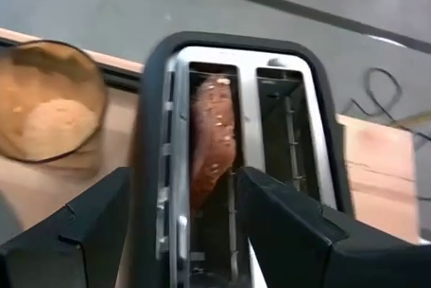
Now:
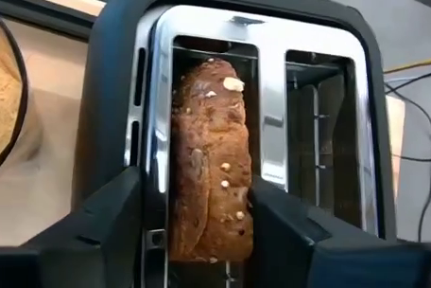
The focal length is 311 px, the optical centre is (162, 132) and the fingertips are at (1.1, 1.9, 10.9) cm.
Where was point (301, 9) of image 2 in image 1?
[266, 46]
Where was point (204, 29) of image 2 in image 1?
[206, 58]
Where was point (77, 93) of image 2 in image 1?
[128, 130]
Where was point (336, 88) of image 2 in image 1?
[298, 94]
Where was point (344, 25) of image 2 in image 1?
[296, 53]
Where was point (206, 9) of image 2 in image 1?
[207, 47]
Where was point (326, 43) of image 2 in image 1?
[283, 63]
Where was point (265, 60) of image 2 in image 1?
[243, 74]
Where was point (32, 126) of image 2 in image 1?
[95, 153]
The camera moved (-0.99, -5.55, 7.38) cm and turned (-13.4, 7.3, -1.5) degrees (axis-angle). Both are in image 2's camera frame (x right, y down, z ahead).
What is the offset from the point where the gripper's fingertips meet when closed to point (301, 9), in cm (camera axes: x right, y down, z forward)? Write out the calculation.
Match in image 1: (266, 46)
Lens distortion: small
Without the rotation = (266, 46) rotated by (13.4, -7.3, 1.5) degrees = (234, -32)
Parallax in x = 234 - 301 = -67 px
Pixels from centre = 234 - 162 = 72 px
Depth = (focal length * move right - pixels from centre * move ahead) / parallax = (311 * (-0.99) - 72 * 7.38) / (-67) = (-307.89 - 531.36) / (-67) = -839.25 / (-67) = 12.5 cm
Right of the camera = (x - centre x) * depth / focal length = (301 - 162) * 12.5 / 311 = 5.6 cm
Down from the camera = (y - centre y) * depth / focal length = (9 - 132) * 12.5 / 311 = -4.9 cm
From the fingertips = (right, down, depth) - fingertips = (5.6, -4.9, 12.5) - (1.1, 1.9, 10.9) = (4.5, -6.8, 1.6) cm
Between the fingers? no
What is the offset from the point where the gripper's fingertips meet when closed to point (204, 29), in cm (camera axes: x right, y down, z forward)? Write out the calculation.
Match in image 1: (206, 58)
Lens distortion: small
Without the rotation = (206, 58) rotated by (13.4, -7.3, 1.5) degrees = (171, -23)
Parallax in y = -23 - 29 = -52 px
Pixels from centre = -23 - 132 = -155 px
Depth = (focal length * move down - pixels from centre * move ahead) / parallax = (311 * (-5.55) - (-155) * 7.38) / (-52) = (-1726.05 - (-1143.9)) / (-52) = -582.15 / (-52) = 11.2 cm
Right of the camera = (x - centre x) * depth / focal length = (204 - 162) * 11.2 / 311 = 1.5 cm
Down from the camera = (y - centre y) * depth / focal length = (29 - 132) * 11.2 / 311 = -3.7 cm
From the fingertips = (right, down, depth) - fingertips = (1.5, -3.7, 11.2) - (1.1, 1.9, 10.9) = (0.4, -5.6, 0.3) cm
Between the fingers? no
